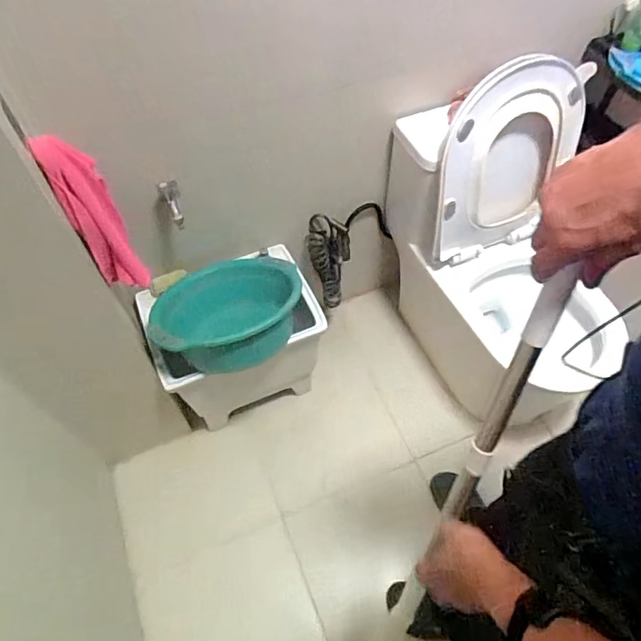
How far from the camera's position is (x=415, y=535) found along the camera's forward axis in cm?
131.9

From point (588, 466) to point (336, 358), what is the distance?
1.037m

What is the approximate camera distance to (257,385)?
1384mm

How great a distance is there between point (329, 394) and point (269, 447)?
0.236m

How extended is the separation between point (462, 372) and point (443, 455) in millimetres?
253

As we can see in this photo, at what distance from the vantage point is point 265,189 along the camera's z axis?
117.4 cm

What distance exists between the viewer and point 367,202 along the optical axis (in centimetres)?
130.7

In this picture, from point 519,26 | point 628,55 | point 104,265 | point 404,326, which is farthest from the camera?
point 404,326

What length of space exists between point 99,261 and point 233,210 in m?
0.398

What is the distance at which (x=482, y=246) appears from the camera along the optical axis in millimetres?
1250

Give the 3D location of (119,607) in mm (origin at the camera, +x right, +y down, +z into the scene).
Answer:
(-497, 711, 1215)

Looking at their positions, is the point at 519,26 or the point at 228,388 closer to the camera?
the point at 519,26

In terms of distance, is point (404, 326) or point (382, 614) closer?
point (382, 614)

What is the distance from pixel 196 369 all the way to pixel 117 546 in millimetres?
566

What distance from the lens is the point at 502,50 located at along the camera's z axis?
3.590 ft

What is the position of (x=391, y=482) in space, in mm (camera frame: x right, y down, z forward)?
(199, 454, 1373)

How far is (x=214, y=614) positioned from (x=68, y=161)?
110.5 centimetres

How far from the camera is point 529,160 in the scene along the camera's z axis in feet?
3.598

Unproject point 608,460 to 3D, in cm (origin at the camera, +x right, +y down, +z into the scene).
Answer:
(26.8, 13.1, 45.7)

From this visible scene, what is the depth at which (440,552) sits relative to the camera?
0.568 metres

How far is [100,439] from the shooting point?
1333mm

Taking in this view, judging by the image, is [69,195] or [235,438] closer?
[69,195]

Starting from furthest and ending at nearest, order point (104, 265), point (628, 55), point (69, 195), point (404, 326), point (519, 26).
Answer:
point (404, 326) > point (628, 55) > point (519, 26) > point (104, 265) > point (69, 195)
